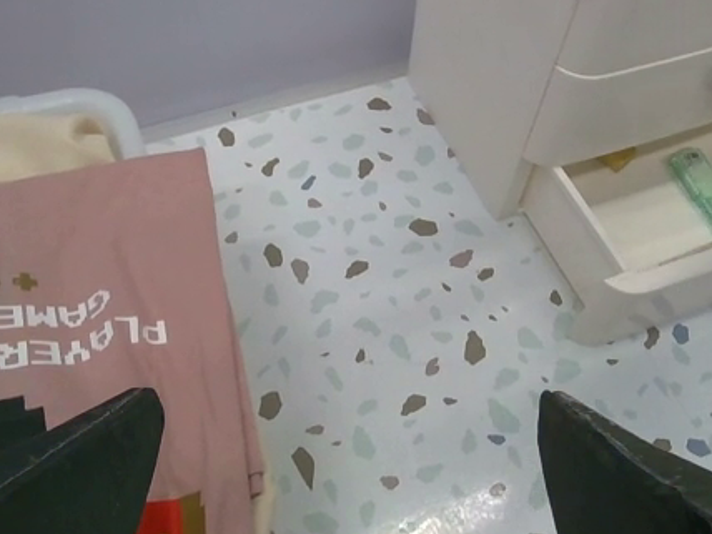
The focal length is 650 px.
The depth of point (27, 293) is 0.302 m.
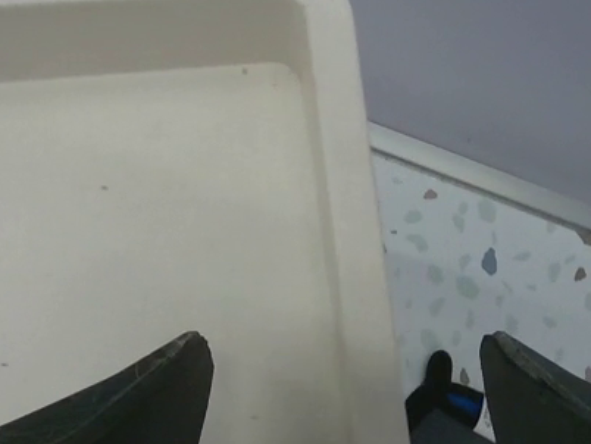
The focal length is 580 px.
The depth of point (519, 175) is 0.475 m.
